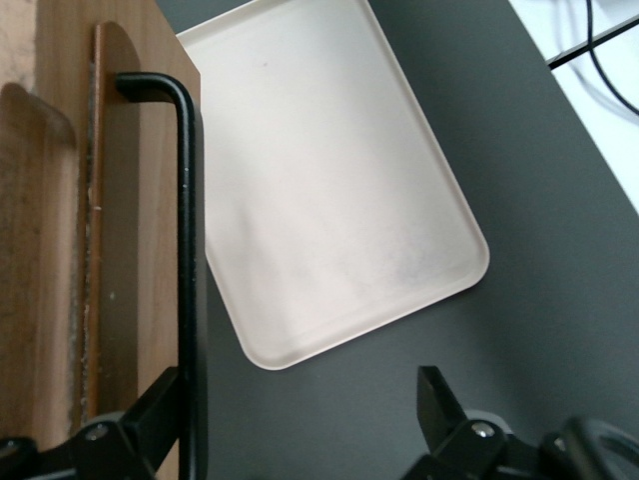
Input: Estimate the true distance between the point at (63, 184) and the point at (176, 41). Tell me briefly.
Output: I get 149mm.
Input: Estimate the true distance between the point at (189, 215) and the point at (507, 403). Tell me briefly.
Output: I get 382mm.
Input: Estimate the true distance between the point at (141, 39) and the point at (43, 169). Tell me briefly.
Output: I get 96mm.
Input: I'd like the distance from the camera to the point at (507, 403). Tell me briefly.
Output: Depth: 387mm.
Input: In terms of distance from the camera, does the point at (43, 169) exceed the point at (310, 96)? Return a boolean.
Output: False
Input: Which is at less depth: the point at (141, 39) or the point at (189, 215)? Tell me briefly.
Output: Pretty sure it's the point at (189, 215).
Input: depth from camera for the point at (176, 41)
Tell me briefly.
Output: Depth: 242mm.
